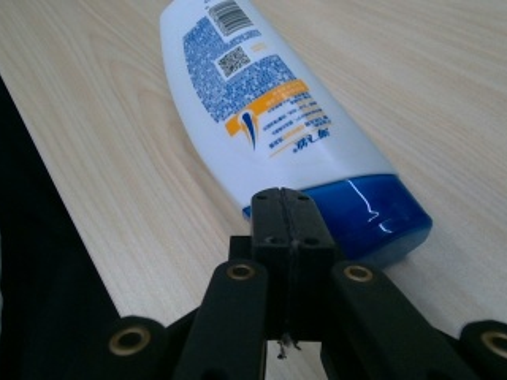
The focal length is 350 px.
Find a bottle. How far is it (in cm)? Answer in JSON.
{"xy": [276, 138], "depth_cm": 12.6}
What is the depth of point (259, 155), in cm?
12.9
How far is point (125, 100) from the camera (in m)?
0.20
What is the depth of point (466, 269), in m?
0.12
